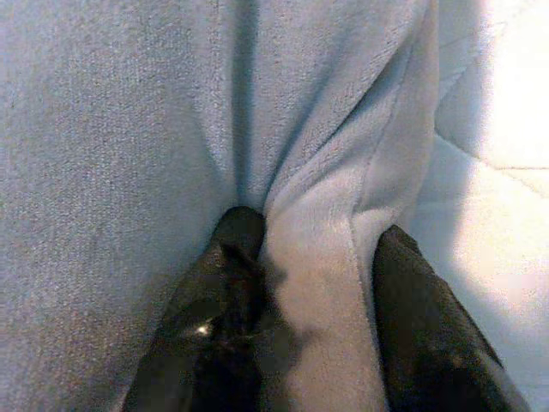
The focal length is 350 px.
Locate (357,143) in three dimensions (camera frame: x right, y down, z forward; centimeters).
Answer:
(2.0, -1.5, 8.7)

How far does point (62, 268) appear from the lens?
6.5 cm

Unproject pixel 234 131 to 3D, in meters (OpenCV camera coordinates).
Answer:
(-0.011, -0.018, 0.087)

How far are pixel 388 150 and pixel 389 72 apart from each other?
0.019 metres

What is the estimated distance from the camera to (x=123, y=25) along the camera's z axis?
0.065 meters

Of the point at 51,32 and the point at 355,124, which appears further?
the point at 355,124

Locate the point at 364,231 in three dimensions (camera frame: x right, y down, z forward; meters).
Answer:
(0.020, 0.006, 0.082)

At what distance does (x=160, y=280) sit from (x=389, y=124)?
0.217 feet

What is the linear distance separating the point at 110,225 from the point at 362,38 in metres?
0.067

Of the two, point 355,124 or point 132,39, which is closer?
point 132,39

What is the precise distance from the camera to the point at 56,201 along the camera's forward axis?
6.5 cm

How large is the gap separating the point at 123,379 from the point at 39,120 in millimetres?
53

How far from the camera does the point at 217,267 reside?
70 mm

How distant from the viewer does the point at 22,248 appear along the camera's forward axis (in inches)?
2.49

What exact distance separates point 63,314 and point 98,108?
0.039 meters

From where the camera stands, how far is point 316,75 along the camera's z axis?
0.078m

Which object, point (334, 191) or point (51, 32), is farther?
point (334, 191)

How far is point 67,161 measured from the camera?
0.065m

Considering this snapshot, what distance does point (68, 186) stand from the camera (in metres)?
0.065

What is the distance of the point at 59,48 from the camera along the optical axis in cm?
6.5

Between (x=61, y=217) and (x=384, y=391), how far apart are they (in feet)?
0.225
